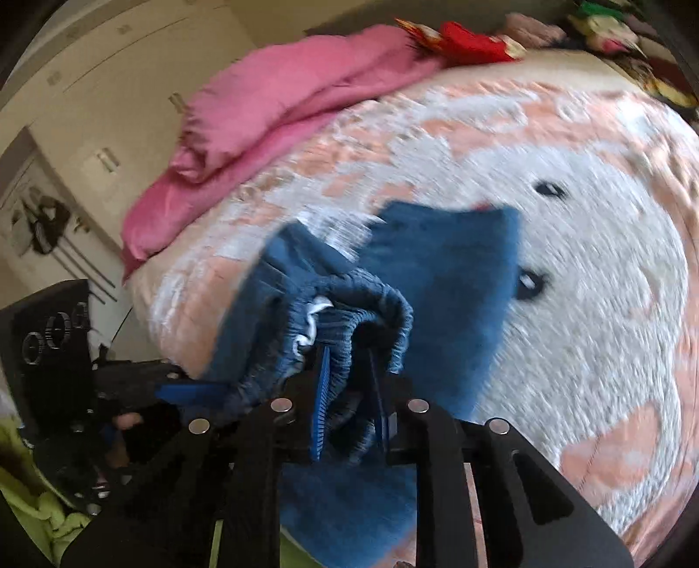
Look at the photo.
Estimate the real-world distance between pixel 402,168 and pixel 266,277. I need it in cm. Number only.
20.6

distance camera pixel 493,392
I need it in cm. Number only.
11.4

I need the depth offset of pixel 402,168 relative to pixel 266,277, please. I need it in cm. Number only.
11.1

